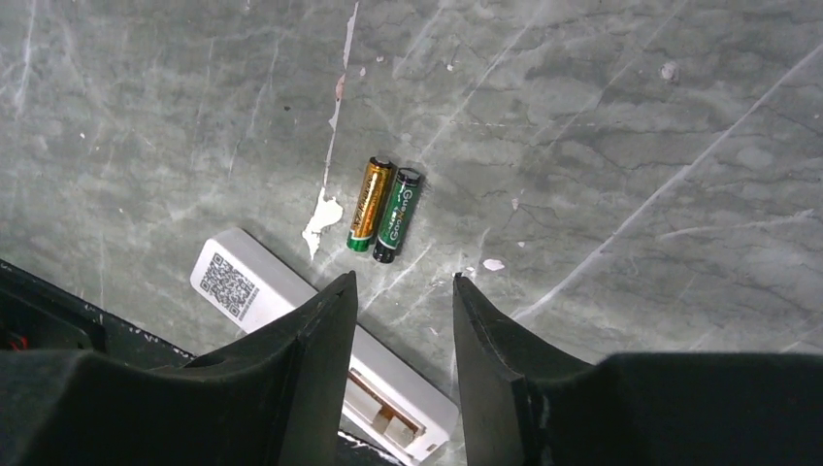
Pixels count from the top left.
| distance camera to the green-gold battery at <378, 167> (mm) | 173 |
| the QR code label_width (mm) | 27 |
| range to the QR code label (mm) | 204 |
